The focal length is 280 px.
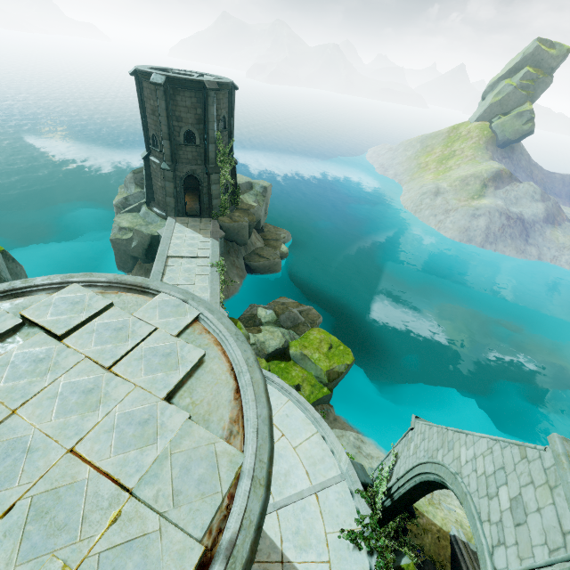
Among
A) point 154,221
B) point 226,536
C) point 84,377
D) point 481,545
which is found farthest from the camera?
point 154,221

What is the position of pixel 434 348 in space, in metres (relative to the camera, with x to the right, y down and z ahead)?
(17.99, 7.68, 34.38)

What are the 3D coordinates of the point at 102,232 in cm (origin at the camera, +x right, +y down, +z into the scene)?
(-2197, -628, 3438)

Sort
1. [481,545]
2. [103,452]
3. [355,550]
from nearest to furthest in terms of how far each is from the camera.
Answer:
[103,452]
[481,545]
[355,550]

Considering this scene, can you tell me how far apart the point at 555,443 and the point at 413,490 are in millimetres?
6308

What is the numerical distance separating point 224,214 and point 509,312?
1401 inches

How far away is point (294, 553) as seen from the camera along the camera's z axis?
8.66 meters

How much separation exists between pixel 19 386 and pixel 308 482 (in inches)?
383

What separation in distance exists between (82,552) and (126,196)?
2985 cm

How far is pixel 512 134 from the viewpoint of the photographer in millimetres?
53281

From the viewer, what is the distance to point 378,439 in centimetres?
1706

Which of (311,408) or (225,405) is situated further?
(311,408)

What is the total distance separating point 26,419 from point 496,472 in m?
7.54

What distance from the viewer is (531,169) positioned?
56375mm

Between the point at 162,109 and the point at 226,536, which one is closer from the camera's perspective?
the point at 226,536

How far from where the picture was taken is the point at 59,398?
3.52 meters

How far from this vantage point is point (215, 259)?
65.3 feet

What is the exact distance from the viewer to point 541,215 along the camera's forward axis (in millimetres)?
42000

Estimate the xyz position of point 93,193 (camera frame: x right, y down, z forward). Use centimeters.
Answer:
(-3885, -1848, 5769)

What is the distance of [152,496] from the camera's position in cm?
289

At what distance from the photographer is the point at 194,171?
2244 cm

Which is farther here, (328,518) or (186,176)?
(186,176)

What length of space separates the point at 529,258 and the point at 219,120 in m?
43.0
